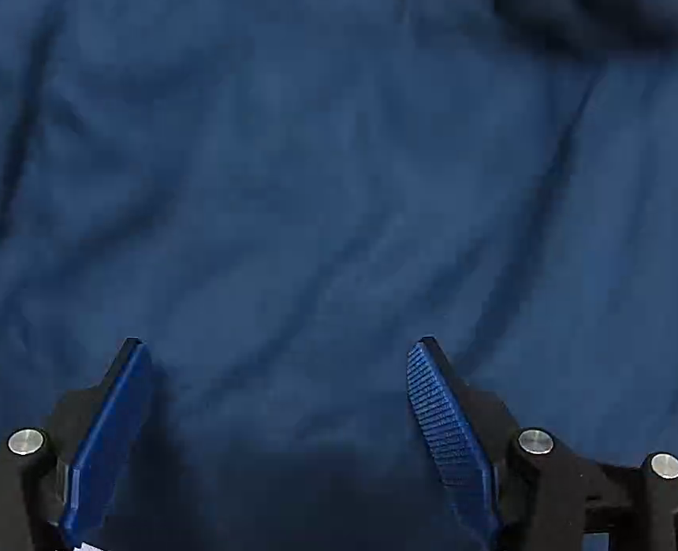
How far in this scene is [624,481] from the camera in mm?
73

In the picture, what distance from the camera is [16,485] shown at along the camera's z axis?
6.1cm

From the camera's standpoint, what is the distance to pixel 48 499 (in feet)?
0.211

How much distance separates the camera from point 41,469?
0.068 m

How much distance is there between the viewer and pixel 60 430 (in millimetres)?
77

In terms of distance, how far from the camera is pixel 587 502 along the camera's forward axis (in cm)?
6.8
